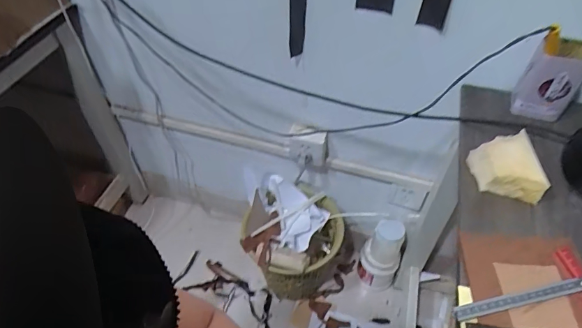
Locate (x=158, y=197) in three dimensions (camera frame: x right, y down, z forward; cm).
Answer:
(-45.9, 11.7, 139.6)

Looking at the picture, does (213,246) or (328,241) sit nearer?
(328,241)

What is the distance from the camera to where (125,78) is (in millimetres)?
1216

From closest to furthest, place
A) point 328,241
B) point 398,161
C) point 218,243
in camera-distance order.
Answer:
1. point 398,161
2. point 328,241
3. point 218,243

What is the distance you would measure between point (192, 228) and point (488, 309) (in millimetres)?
1173

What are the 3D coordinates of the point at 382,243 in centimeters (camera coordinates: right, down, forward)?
(24.0, 20.9, 105.4)

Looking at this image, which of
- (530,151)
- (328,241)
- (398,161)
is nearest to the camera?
(530,151)

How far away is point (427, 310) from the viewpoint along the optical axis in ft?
3.819

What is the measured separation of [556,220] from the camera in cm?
51.2

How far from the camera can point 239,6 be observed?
44.5 centimetres

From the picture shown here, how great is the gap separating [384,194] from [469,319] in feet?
1.892

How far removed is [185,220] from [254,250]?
1.752ft

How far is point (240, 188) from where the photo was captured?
1.295 meters

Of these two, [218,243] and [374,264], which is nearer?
[374,264]

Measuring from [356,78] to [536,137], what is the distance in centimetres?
46.1

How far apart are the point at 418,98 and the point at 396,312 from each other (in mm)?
583

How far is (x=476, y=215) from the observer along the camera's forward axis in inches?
20.72

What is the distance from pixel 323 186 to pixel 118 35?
0.653 meters

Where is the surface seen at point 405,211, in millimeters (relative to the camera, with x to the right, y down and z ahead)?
(288, 120, 1010)

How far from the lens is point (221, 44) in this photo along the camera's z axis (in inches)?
24.69

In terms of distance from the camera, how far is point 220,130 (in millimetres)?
1055

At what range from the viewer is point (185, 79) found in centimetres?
86.9
